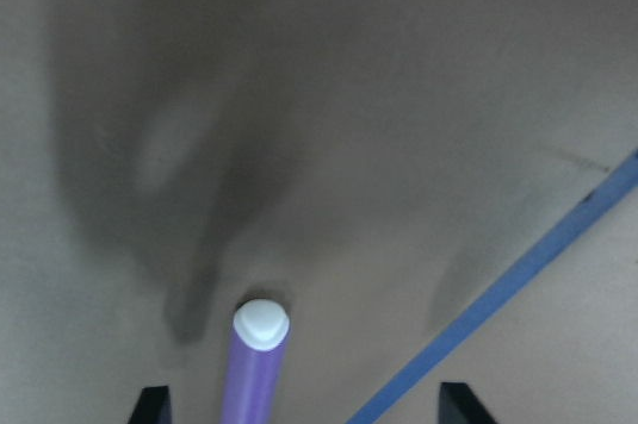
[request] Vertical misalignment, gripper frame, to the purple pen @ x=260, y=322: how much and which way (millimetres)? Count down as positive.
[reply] -28
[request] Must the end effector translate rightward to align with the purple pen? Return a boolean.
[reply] False
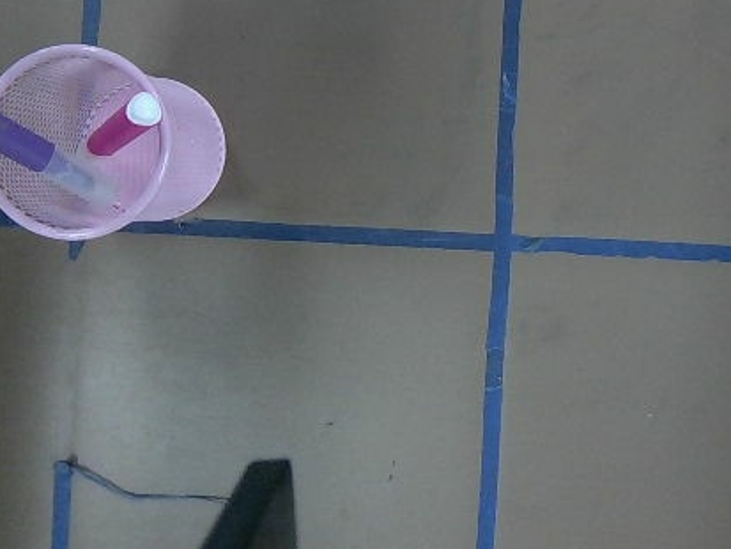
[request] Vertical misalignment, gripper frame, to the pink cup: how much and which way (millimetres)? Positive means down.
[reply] -73
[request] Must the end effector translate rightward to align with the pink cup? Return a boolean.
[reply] False
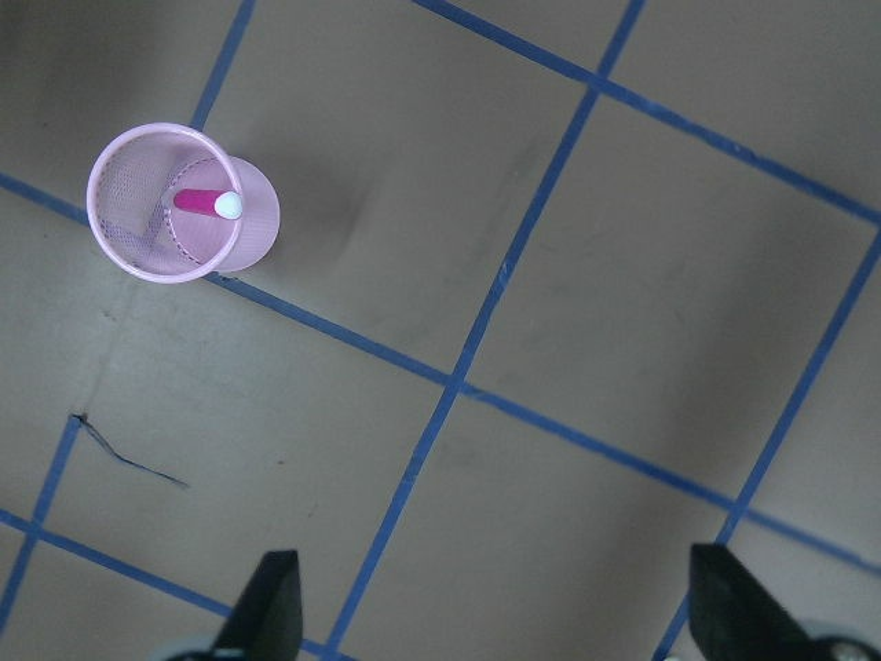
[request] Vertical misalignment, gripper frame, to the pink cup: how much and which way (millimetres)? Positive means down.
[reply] -85
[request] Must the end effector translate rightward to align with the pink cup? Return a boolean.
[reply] False
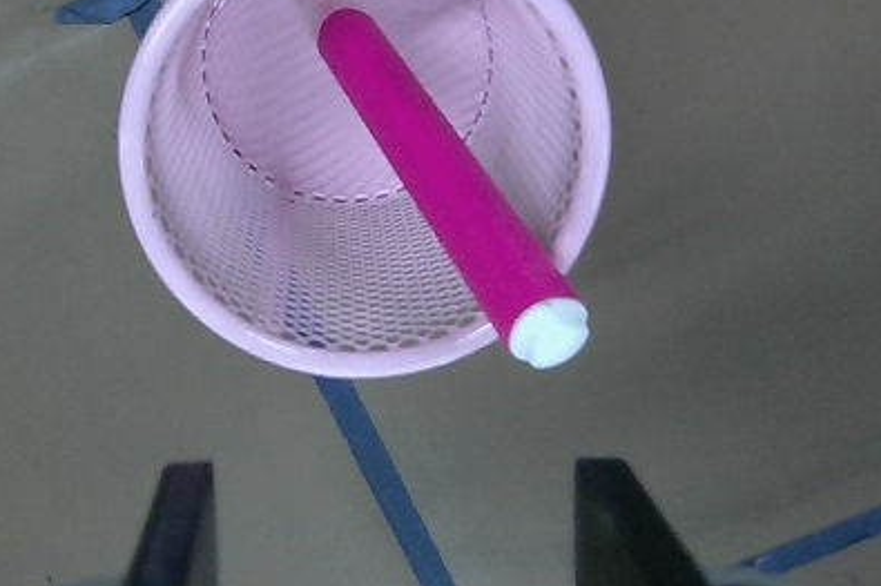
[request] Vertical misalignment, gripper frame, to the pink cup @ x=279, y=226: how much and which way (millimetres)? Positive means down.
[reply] -25
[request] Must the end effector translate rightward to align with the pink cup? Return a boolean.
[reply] False
